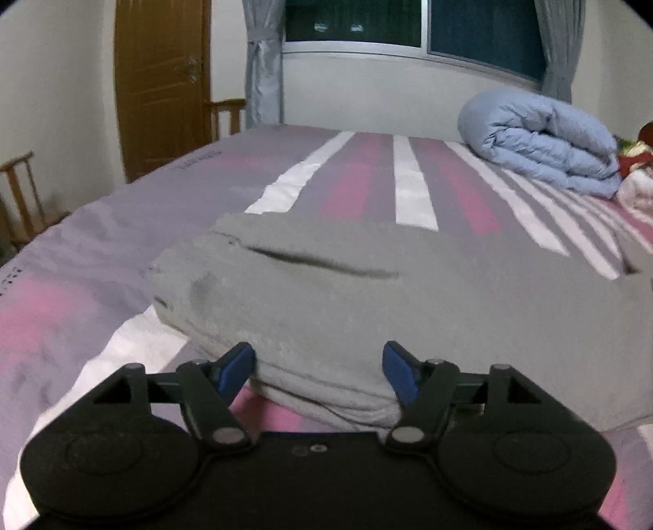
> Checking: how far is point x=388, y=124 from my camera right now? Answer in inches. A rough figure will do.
~60 in
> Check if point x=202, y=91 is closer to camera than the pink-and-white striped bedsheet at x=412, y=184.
nope
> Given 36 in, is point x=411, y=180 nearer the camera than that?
yep
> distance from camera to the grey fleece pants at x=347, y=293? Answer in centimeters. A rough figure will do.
~23 cm
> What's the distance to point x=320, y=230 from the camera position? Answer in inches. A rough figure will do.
~11 in
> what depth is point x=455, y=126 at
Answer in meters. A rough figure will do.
~1.47 m
